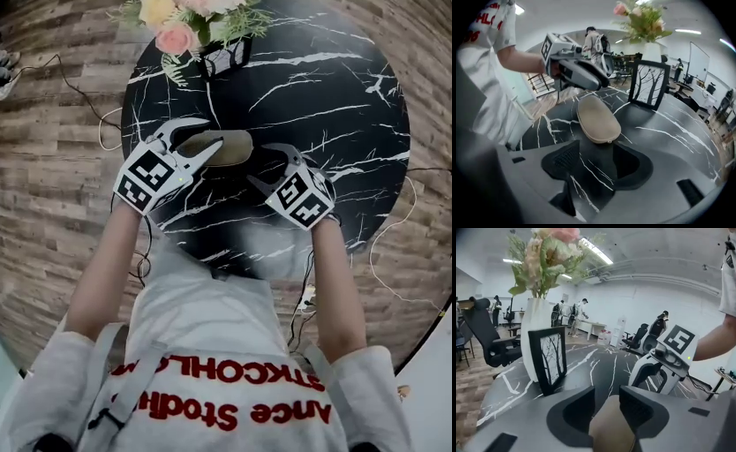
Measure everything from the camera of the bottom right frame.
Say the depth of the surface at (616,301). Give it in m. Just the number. 3.387
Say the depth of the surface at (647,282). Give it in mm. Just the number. 2511
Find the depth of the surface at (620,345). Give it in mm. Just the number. 3067
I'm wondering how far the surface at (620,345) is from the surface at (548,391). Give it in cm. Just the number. 309.5
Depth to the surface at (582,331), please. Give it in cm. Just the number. 473.8
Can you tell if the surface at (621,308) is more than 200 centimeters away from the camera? Yep.
